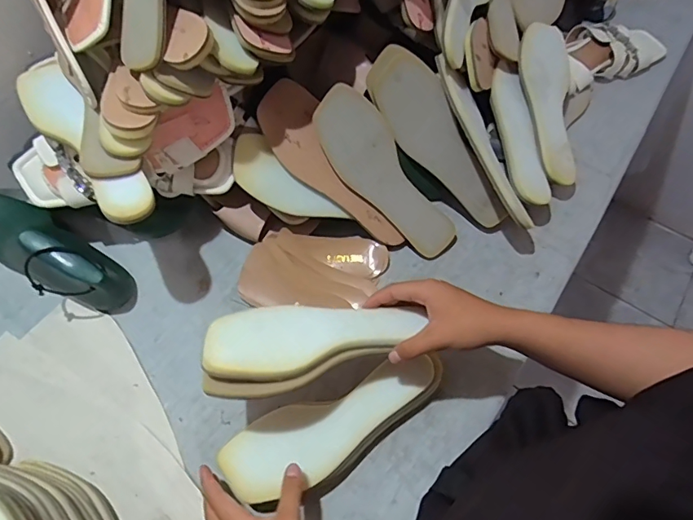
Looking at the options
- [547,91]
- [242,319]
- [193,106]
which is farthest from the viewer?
[547,91]

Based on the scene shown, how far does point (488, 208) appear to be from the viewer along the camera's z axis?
605 mm

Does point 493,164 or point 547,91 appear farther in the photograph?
point 547,91

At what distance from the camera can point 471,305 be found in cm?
43.7

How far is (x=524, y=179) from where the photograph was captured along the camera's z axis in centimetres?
61.8

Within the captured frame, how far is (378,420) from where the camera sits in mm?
495

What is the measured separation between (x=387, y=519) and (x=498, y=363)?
213mm

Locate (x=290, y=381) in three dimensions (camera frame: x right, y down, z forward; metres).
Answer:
(-0.050, 0.108, 0.418)

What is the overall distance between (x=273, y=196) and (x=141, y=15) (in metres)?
0.225

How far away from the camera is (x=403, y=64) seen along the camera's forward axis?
1.826 ft

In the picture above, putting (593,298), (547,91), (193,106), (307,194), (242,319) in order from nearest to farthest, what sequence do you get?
(242,319), (193,106), (307,194), (547,91), (593,298)

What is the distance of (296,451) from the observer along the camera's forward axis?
0.479 meters

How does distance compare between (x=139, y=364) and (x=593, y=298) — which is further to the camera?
(x=593, y=298)

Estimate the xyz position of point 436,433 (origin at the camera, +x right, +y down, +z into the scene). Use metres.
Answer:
(0.099, 0.191, 0.515)

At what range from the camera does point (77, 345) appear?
1.862ft

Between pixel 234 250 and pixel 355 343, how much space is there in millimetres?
256

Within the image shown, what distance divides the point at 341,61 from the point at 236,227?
9.88 inches

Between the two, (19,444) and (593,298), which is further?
(593,298)

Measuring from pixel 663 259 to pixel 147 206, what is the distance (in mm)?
1470

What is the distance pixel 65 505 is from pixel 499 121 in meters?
0.659

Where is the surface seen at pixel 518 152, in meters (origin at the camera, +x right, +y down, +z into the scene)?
(0.228, -0.142, 0.619)

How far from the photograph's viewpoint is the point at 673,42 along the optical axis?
0.744m

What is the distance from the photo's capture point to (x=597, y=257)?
55.01 inches
